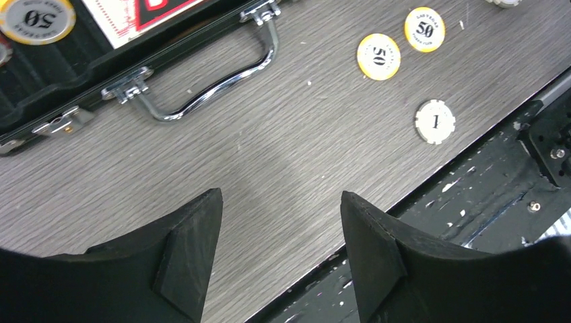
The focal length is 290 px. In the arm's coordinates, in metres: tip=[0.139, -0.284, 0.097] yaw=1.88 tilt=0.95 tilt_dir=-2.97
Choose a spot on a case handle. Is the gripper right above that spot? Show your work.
Case handle: pixel (129, 87)
Going straight down, the gripper lands at: (260, 191)
Gap right in the picture: about -0.088 m
Gap up in the picture: about 0.068 m
Picture right, in the arm's axes = (cos(yaw), sin(yaw)) = (cos(1.88), sin(1.88)) = (-0.304, 0.953)
Picture up, in the arm's axes = (-sin(yaw), cos(yaw)) = (-0.953, -0.304)
Move = gap right * picture right + gap up * picture up = -0.088 * (-0.304, 0.953) + 0.068 * (-0.953, -0.304) = (-0.038, -0.105) m
New position = tip + move = (0.139, -0.284) + (-0.038, -0.105) = (0.101, -0.389) m
Length of the move = sqrt((-0.038)^2 + (-0.105)^2) = 0.112 m
Lined up (within 0.02 m)? 0.112 >= 0.02, so no
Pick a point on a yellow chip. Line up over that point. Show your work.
Yellow chip: pixel (377, 50)
Going straight down, the gripper lands at: (260, 191)
Gap right in the picture: about 0.098 m
Gap up in the picture: about 0.120 m
Picture right, in the arm's axes = (cos(yaw), sin(yaw)) = (cos(1.88), sin(1.88)) = (-0.304, 0.953)
Picture up, in the arm's axes = (-sin(yaw), cos(yaw)) = (-0.953, -0.304)
Move = gap right * picture right + gap up * picture up = 0.098 * (-0.304, 0.953) + 0.120 * (-0.953, -0.304) = (-0.144, 0.057) m
New position = tip + move = (0.139, -0.284) + (-0.144, 0.057) = (-0.005, -0.227) m
Length of the move = sqrt((-0.144)^2 + 0.057^2) = 0.155 m
Lined up already (within 0.02 m)? 0.155 >= 0.02, so no
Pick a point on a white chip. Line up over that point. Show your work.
White chip: pixel (435, 120)
Going straight down, the gripper lands at: (260, 191)
Gap right in the picture: about 0.155 m
Gap up in the picture: about 0.063 m
Picture right, in the arm's axes = (cos(yaw), sin(yaw)) = (cos(1.88), sin(1.88)) = (-0.304, 0.953)
Picture up, in the arm's axes = (-sin(yaw), cos(yaw)) = (-0.953, -0.304)
Move = gap right * picture right + gap up * picture up = 0.155 * (-0.304, 0.953) + 0.063 * (-0.953, -0.304) = (-0.107, 0.129) m
New position = tip + move = (0.139, -0.284) + (-0.107, 0.129) = (0.032, -0.155) m
Length of the move = sqrt((-0.107)^2 + 0.129^2) = 0.168 m
Lined up already (within 0.02 m)? 0.168 >= 0.02, so no
